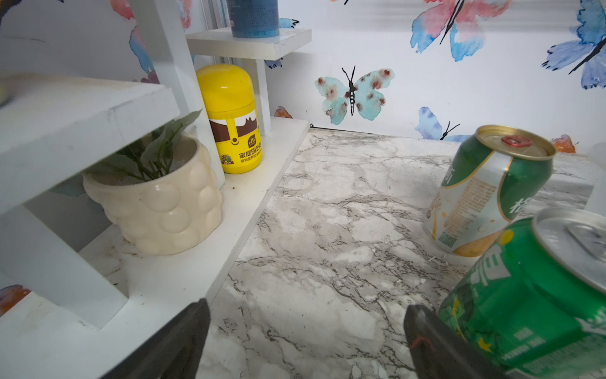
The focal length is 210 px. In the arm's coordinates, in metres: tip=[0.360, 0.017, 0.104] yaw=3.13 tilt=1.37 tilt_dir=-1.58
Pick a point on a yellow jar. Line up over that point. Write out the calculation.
Yellow jar: pixel (226, 83)
Spot straight below the gripper: (304, 377)
Offset right in the picture: about -0.093 m
Offset up in the picture: about 0.219 m
Picture right, in the arm's axes = (cos(yaw), sin(yaw)) = (cos(3.13), sin(3.13)) = (-1.000, 0.012)
Picture up, in the arm's axes = (-sin(yaw), cos(yaw)) = (-0.012, -1.000)
Move = offset right * picture right + offset up * picture up = -0.093 * (-1.000, 0.012) + 0.219 * (-0.012, -1.000) = (0.090, -0.220) m
New position = tip + move = (0.360, 0.017) + (0.090, -0.220) = (0.450, -0.203) m
Length of the move = sqrt(0.090^2 + (-0.220)^2) = 0.238 m
Lined up before the move (within 0.02 m)? 0.238 >= 0.02, so no
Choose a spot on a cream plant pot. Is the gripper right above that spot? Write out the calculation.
Cream plant pot: pixel (165, 212)
Spot straight below the gripper: (304, 377)
Offset right in the picture: about -0.117 m
Offset up in the picture: about 0.086 m
Picture right, in the arm's axes = (cos(yaw), sin(yaw)) = (cos(3.13), sin(3.13)) = (-1.000, 0.012)
Picture up, in the arm's axes = (-sin(yaw), cos(yaw)) = (-0.012, -1.000)
Move = offset right * picture right + offset up * picture up = -0.117 * (-1.000, 0.012) + 0.086 * (-0.012, -1.000) = (0.116, -0.087) m
New position = tip + move = (0.360, 0.017) + (0.116, -0.087) = (0.476, -0.070) m
Length of the move = sqrt(0.116^2 + (-0.087)^2) = 0.145 m
Lined up (within 0.02 m)? 0.145 >= 0.02, so no
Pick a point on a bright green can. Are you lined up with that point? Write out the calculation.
Bright green can: pixel (525, 307)
Spot straight below the gripper: (304, 377)
Offset right in the picture: about 0.110 m
Offset up in the picture: about 0.007 m
Picture right, in the arm's axes = (cos(yaw), sin(yaw)) = (cos(3.13), sin(3.13)) = (-1.000, 0.012)
Picture up, in the arm's axes = (-sin(yaw), cos(yaw)) = (-0.012, -1.000)
Move = offset right * picture right + offset up * picture up = 0.110 * (-1.000, 0.012) + 0.007 * (-0.012, -1.000) = (-0.110, -0.006) m
New position = tip + move = (0.360, 0.017) + (-0.110, -0.006) = (0.250, 0.011) m
Length of the move = sqrt((-0.110)^2 + (-0.006)^2) = 0.110 m
Lined up (within 0.02 m)? 0.110 >= 0.02, so no
